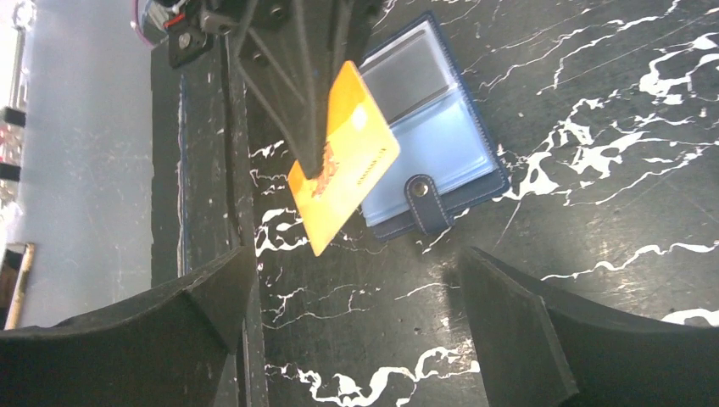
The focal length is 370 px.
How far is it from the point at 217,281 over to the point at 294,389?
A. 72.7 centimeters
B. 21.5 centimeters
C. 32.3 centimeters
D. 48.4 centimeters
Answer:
B
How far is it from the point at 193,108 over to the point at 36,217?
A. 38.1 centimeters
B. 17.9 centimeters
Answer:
A
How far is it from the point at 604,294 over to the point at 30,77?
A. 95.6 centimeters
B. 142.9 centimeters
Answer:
A
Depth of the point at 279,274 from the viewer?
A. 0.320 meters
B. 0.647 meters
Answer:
A
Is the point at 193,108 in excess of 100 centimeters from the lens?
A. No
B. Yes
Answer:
A
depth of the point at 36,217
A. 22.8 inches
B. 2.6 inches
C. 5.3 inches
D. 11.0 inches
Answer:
A
